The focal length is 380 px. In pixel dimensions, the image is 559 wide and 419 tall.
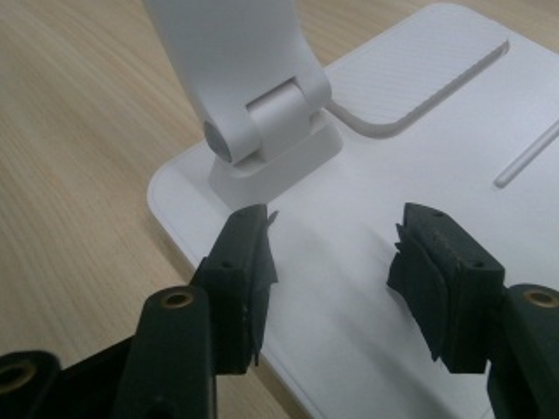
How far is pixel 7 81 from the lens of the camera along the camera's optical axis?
0.659 feet

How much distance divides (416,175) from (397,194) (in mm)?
11

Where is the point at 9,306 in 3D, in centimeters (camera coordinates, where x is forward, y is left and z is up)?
(13.1, 9.0, -3.2)

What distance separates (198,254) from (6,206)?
9.2 cm

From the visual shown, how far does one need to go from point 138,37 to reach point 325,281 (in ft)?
0.594

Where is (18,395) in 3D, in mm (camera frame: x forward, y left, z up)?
(51, 34, -24)

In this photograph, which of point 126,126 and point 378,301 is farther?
point 126,126

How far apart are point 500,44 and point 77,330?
0.632 ft

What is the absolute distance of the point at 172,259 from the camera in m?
0.135

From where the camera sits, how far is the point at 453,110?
0.140 metres

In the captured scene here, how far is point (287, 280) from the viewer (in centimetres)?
11.0

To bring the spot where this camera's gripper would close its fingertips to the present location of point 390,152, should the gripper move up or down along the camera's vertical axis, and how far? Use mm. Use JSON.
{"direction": "up", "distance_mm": 26}

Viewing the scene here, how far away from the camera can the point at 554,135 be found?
0.430 feet

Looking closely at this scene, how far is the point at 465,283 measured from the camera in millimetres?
65

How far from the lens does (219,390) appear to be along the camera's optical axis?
10.9 cm

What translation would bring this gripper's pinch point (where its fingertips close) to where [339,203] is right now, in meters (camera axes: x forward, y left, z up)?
(0.011, -0.005, 0.009)

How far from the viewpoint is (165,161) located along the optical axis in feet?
0.528

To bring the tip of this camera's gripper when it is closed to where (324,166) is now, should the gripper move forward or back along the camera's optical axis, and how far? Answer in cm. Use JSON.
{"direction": "forward", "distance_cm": 1.9}

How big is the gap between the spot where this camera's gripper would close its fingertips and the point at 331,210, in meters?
0.012

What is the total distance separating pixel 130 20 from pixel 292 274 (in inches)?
7.66

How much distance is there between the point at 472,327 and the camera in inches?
2.62

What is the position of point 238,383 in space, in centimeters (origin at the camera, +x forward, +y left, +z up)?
(11.0, 1.2, -5.0)

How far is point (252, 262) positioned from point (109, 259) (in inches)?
3.27

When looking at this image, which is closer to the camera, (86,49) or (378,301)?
(378,301)

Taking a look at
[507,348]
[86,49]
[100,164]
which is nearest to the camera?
[507,348]

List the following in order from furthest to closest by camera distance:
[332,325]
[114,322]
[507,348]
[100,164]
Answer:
[100,164] > [114,322] > [332,325] > [507,348]
